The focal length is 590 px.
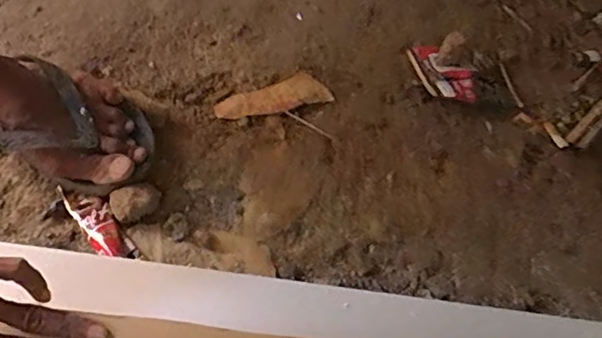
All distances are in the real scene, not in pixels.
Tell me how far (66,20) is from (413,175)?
0.41 metres

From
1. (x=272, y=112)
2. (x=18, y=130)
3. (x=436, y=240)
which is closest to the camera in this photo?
(x=18, y=130)

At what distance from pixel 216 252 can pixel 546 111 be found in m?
0.39

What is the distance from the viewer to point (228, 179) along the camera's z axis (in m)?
0.56

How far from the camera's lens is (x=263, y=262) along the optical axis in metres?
0.52

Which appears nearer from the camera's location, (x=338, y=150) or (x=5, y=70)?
(x=5, y=70)

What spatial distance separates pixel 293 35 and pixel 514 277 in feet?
1.07

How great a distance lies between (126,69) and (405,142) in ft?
0.97

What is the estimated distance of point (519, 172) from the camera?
0.61 metres

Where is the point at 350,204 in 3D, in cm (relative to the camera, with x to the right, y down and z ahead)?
(4.4, 3.2, 55.8)

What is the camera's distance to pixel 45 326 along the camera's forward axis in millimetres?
399

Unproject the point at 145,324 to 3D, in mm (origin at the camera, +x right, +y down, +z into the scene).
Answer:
(-113, 111, 424)

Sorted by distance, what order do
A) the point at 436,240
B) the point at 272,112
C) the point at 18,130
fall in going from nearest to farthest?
the point at 18,130, the point at 436,240, the point at 272,112

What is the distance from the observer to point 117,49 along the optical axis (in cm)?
61.5

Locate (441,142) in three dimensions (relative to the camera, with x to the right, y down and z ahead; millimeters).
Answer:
(137, -28, 610)

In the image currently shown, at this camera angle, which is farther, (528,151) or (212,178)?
(528,151)

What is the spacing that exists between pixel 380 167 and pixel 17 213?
339mm

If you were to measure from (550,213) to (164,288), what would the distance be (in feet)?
1.19

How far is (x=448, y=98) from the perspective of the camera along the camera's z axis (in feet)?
2.03

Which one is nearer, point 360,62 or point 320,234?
point 320,234

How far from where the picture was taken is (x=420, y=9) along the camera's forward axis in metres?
0.70

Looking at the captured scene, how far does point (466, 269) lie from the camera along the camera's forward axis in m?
0.54

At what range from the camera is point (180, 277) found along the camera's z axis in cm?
45.8
